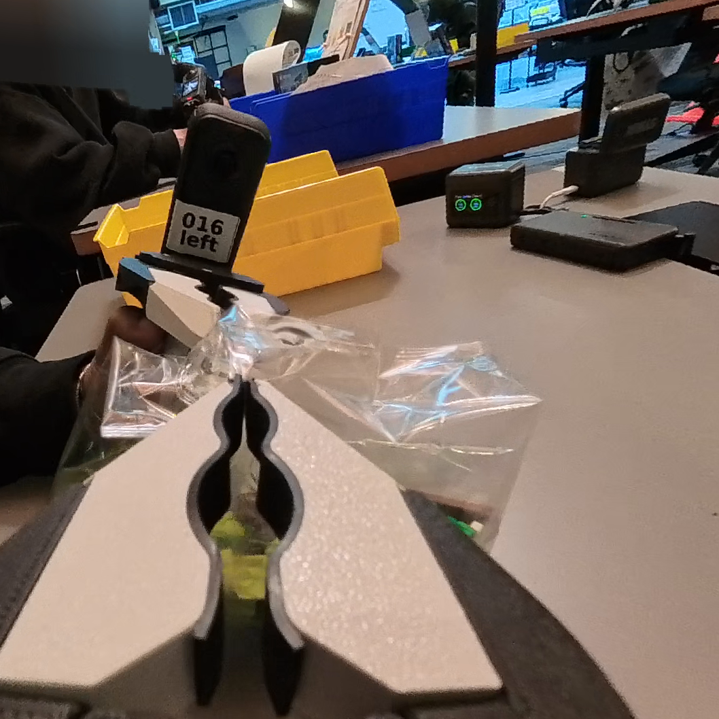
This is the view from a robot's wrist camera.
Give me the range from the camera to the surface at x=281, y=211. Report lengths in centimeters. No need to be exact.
It's 54 cm away.
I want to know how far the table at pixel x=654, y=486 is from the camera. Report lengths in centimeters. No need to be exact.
Somewhere near 28 cm.
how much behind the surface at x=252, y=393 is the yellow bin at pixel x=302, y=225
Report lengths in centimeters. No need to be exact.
It's 43 cm deeper.
